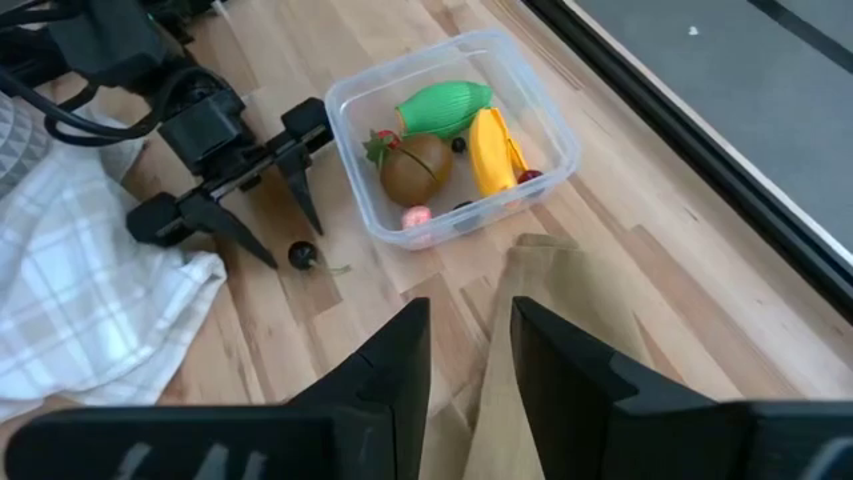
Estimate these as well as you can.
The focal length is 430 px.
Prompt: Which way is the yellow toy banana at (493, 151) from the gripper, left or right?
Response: right

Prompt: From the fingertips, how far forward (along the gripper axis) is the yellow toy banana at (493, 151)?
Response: 269 mm

